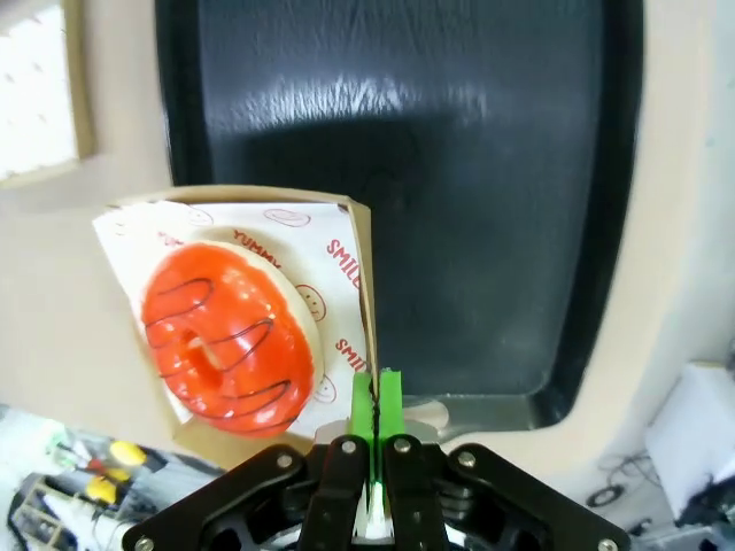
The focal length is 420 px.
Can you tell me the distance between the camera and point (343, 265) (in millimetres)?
146

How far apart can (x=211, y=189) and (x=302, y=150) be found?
11.3 cm

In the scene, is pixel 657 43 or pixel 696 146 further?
pixel 696 146

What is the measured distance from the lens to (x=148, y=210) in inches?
5.98

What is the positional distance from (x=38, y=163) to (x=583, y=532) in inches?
16.24

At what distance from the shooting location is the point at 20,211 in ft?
0.952

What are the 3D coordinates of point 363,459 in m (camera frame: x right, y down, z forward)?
(-0.001, 0.043, 0.096)

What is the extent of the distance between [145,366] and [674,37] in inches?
20.46

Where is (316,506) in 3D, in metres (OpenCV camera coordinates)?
(-0.011, 0.047, 0.079)

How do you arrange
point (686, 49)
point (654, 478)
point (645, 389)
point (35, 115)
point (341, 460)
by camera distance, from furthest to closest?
point (654, 478) → point (645, 389) → point (35, 115) → point (686, 49) → point (341, 460)

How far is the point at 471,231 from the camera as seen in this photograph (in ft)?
0.868

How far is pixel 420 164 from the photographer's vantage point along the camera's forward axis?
0.808 ft

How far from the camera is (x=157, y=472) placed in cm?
70.5

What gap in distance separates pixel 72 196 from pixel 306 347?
0.274m

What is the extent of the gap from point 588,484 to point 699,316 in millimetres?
1012

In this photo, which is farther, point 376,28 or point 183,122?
point 183,122

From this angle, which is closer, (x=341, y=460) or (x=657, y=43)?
(x=341, y=460)

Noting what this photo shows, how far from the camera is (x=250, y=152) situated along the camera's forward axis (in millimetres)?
249

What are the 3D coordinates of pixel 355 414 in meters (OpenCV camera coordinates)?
(-0.004, 0.039, 0.119)

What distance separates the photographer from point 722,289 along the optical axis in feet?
3.735

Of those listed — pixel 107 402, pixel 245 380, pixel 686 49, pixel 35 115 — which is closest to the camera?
pixel 245 380

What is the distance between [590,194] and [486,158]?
0.076 meters

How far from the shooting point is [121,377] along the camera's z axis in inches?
14.75
